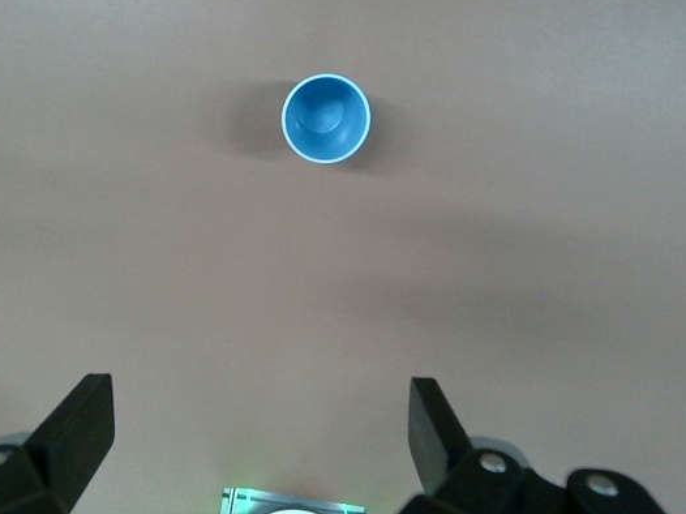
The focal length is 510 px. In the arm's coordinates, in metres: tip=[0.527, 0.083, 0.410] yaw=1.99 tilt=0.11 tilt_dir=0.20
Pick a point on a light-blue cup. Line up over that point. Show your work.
Light-blue cup: at (326, 114)
Going straight down, the gripper lands at: (294, 175)
Offset right in the picture: about 0.036 m
Offset up in the picture: about 0.067 m
Picture right, in the arm's axes = (cos(yaw), sin(yaw)) = (cos(1.99), sin(1.99)) = (-0.407, 0.913)
Picture up, in the arm's axes = (-sin(yaw), cos(yaw)) = (-0.913, -0.407)
Move = offset right * picture right + offset up * picture up = 0.036 * (-0.407, 0.913) + 0.067 * (-0.913, -0.407) = (-0.076, 0.006) m
Goal = tip + move = (0.527, 0.083) + (-0.076, 0.006) = (0.451, 0.089) m
Length of the move = sqrt((-0.076)^2 + 0.006^2) = 0.076 m
Lined up before moving (within 0.02 m)? 0.076 >= 0.02, so no
